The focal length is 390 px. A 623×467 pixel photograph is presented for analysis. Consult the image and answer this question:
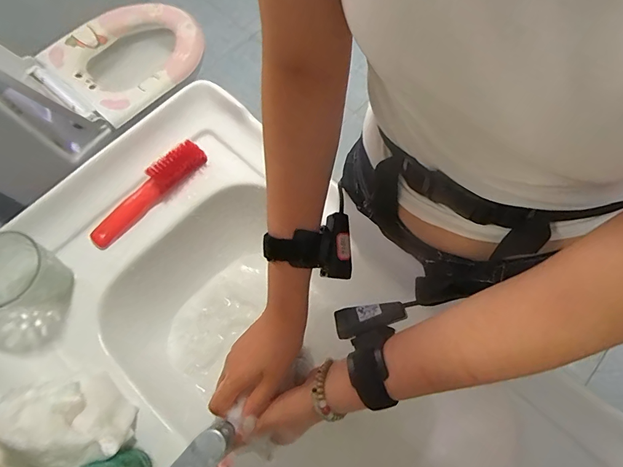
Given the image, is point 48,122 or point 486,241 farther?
point 48,122

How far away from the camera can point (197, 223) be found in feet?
1.91

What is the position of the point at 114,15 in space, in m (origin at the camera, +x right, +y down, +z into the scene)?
(-0.572, -0.638, 1.173)

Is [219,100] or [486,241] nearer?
[486,241]

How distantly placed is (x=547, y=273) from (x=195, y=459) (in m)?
0.31

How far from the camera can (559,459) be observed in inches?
17.39

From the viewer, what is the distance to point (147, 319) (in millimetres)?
581

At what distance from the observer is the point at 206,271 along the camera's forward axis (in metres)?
0.62

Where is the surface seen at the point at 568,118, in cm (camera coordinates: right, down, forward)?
(12.3, -5.5, 17.7)

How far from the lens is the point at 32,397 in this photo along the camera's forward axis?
1.357ft

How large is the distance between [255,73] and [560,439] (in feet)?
5.20

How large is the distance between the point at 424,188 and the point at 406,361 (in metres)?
0.15

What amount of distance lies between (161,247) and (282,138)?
30.7 cm

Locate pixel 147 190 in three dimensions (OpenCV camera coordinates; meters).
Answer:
(-0.229, -0.061, 0.563)

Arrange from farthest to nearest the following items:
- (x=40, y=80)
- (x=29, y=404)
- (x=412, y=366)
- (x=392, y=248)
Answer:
1. (x=40, y=80)
2. (x=392, y=248)
3. (x=29, y=404)
4. (x=412, y=366)

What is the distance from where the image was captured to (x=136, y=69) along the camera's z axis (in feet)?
3.89

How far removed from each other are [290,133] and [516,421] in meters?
0.45

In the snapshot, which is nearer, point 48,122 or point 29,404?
point 29,404

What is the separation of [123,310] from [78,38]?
98.4 centimetres

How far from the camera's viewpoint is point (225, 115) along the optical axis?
592 millimetres

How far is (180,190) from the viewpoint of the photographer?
0.57 m

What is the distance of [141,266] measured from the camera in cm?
55.5

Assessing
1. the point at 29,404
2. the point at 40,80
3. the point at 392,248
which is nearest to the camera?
the point at 29,404
